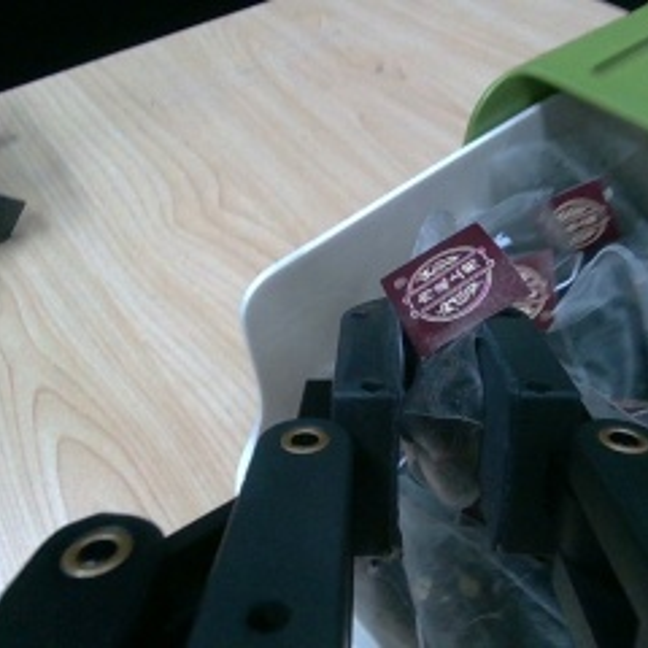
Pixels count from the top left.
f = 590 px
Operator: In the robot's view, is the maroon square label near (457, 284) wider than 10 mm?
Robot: yes
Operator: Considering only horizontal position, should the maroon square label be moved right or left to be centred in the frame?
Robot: left
